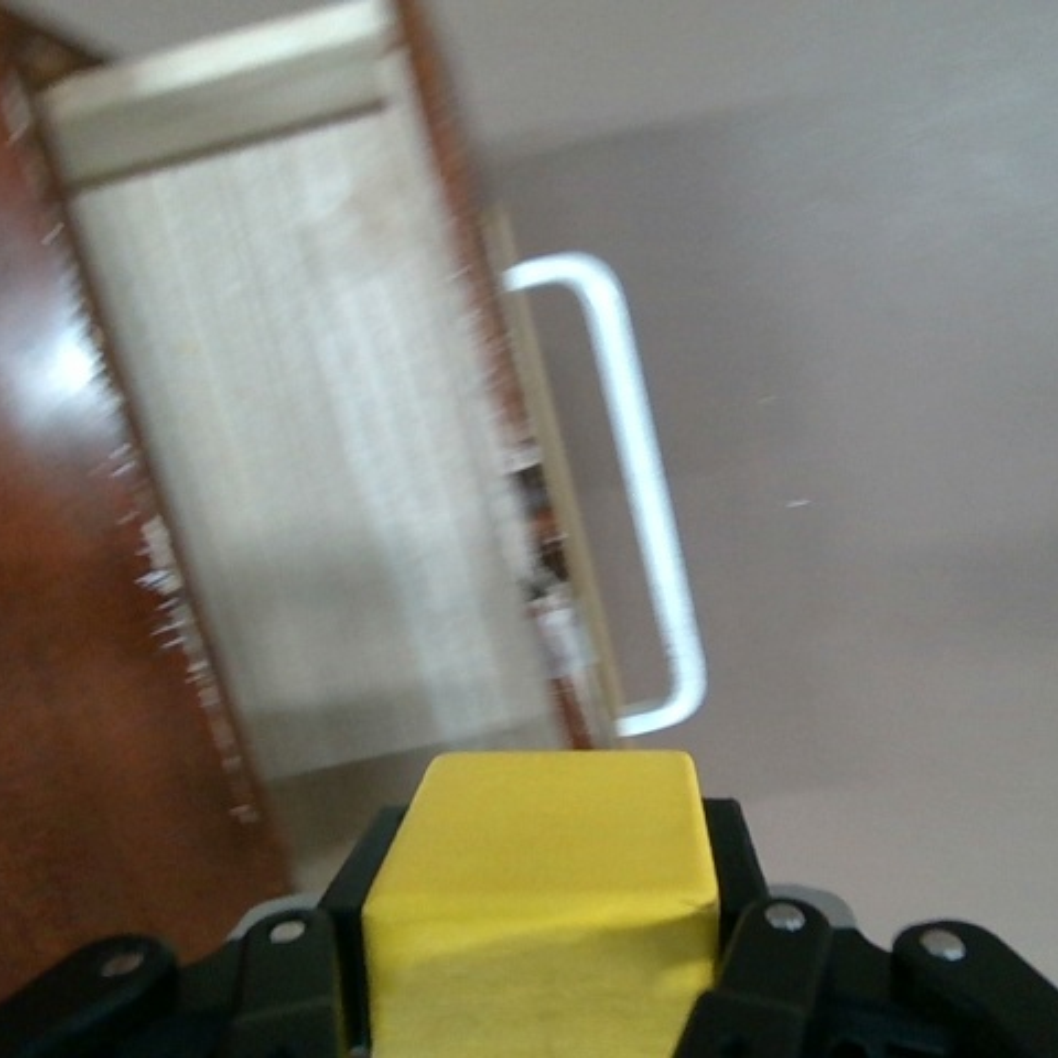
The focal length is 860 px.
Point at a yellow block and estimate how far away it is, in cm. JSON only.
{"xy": [543, 913], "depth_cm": 12.5}
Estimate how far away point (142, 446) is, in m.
0.24
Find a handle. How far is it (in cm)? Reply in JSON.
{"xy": [580, 274], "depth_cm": 27.8}
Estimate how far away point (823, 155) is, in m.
0.40
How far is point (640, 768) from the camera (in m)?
0.16
